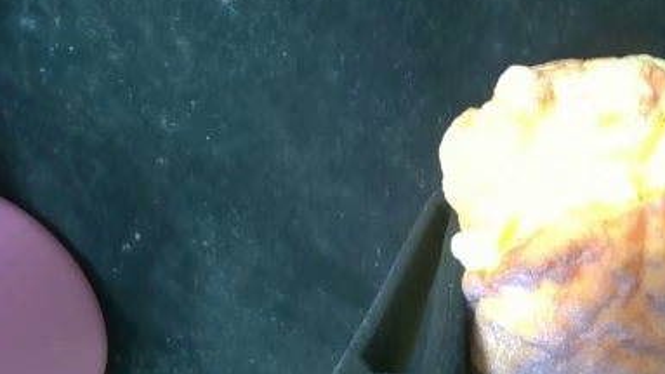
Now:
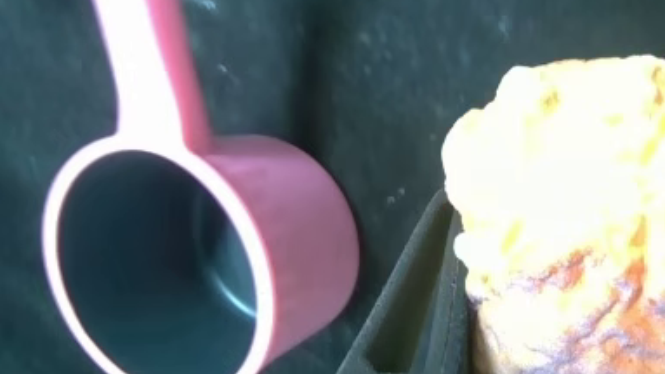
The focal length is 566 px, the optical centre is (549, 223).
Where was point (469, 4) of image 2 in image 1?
out of view
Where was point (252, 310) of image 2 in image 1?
out of view
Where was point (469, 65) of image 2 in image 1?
[191, 54]
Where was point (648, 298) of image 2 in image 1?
moved
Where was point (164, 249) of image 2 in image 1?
out of view
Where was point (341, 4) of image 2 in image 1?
out of view
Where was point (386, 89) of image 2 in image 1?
[84, 95]
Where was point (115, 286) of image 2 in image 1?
out of view
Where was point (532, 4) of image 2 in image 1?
out of view
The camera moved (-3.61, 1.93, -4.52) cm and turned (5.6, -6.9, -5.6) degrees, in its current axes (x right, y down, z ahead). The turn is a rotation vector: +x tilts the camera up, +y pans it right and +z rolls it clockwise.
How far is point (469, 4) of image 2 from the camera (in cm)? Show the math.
Same point in image 1: out of view, so can't triangulate
Estimated depth ~ 18.0 cm
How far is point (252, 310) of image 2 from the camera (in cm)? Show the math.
Same point in image 1: out of view, so can't triangulate
Estimated depth ~ 23.2 cm
